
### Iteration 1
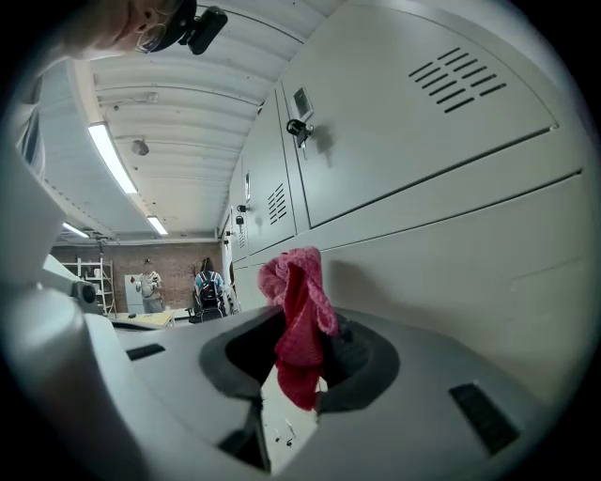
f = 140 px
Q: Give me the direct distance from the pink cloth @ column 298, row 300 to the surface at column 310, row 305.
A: 1.0 cm.
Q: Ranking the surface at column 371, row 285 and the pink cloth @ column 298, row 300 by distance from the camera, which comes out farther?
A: The surface at column 371, row 285.

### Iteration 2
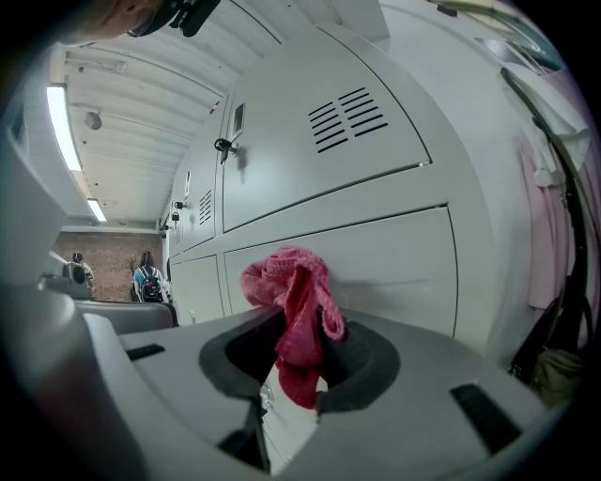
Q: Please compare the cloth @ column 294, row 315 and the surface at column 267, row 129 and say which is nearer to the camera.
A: The cloth @ column 294, row 315.

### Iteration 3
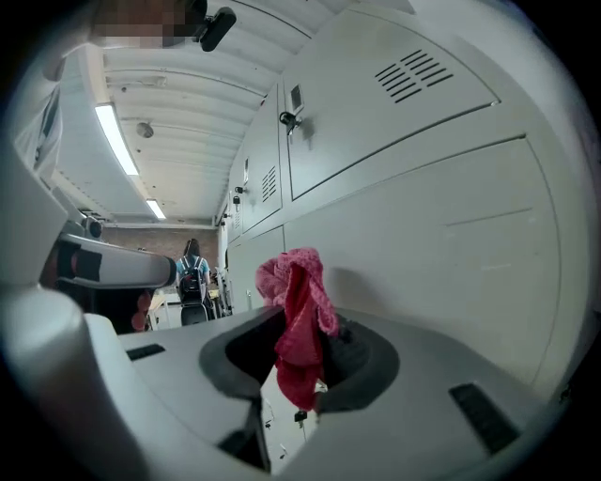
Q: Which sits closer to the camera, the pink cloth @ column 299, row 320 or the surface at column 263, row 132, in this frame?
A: The pink cloth @ column 299, row 320.
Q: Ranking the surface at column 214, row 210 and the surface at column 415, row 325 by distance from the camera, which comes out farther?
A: The surface at column 214, row 210.
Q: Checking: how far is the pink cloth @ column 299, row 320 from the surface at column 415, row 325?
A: 9.2 cm.
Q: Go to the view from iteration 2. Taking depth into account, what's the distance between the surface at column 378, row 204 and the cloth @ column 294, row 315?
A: 10.1 cm.

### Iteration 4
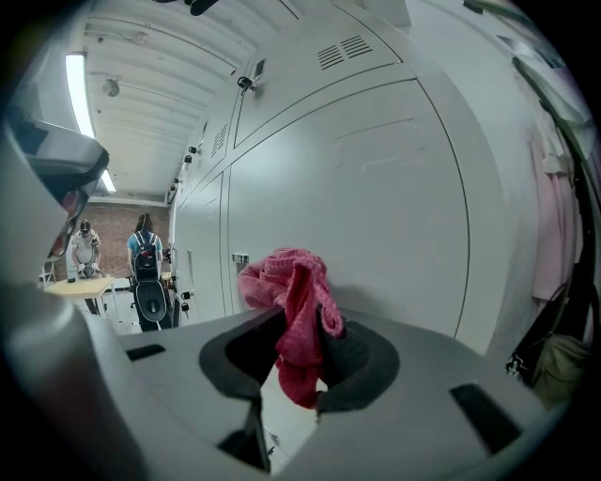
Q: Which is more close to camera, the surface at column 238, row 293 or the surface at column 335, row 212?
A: The surface at column 335, row 212.

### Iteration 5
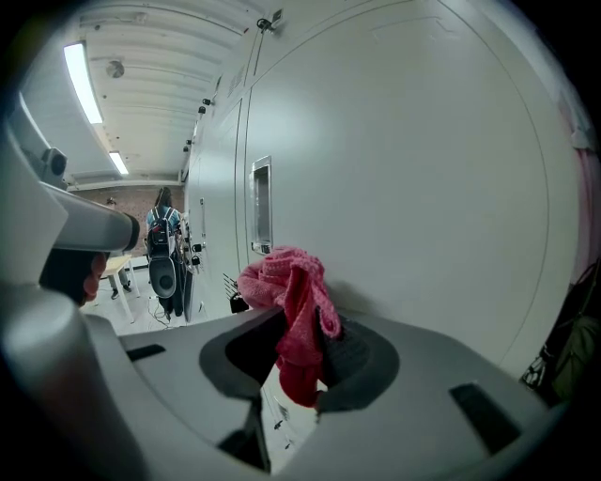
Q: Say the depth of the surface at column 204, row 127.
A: 35.1 cm.
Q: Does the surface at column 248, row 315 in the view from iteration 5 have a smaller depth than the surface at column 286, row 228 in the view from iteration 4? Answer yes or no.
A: Yes.
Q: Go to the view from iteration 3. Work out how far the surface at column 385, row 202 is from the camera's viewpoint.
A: 10.8 cm.
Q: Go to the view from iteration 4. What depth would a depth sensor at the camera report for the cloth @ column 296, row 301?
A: 9.6 cm.
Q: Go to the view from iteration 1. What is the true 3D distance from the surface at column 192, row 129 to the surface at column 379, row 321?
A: 197.6 cm.
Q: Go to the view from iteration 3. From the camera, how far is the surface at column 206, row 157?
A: 169.1 cm.
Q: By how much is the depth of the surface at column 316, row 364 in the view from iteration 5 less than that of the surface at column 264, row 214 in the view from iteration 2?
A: 7.6 cm.
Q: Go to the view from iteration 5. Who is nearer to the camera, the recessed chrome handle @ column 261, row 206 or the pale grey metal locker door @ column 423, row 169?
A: The pale grey metal locker door.
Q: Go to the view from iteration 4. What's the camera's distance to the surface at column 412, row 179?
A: 7.5 cm.
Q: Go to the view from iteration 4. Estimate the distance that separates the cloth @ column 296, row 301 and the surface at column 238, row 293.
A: 13.4 cm.
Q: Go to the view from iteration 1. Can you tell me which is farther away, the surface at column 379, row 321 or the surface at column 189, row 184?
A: The surface at column 189, row 184.
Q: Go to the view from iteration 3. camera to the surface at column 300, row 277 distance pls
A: 9.7 cm.
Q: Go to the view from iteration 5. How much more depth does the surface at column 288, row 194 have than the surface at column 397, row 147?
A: 6.0 cm.
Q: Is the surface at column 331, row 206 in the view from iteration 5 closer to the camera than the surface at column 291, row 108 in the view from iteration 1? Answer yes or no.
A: Yes.
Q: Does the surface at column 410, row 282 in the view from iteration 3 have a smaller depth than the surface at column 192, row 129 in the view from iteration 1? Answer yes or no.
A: Yes.
